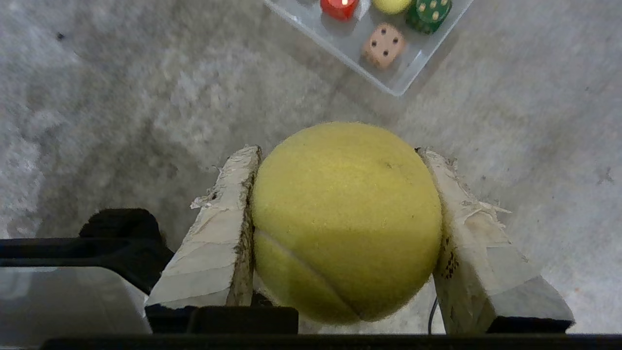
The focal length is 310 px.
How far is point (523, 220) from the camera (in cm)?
52.0
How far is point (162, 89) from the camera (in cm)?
51.4
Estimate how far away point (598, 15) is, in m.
0.470
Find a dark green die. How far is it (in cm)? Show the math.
Position in the image: (428, 17)
Edge pixels: (406, 17), (446, 17)
Apparent span = 446 − 406 = 40 px
True span ≈ 5.6 cm
Depth = focal length × true span / apparent span = 310 × 5.6 / 40 = 43.4 cm
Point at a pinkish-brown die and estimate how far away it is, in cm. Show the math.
Position in the image: (385, 44)
Edge pixels: (371, 34), (396, 56)
Apparent span = √((396 − 371)² + (56 − 34)²) = 33 px
True span ≈ 4.6 cm
Depth = focal length × true span / apparent span = 310 × 4.6 / 33 = 43.2 cm
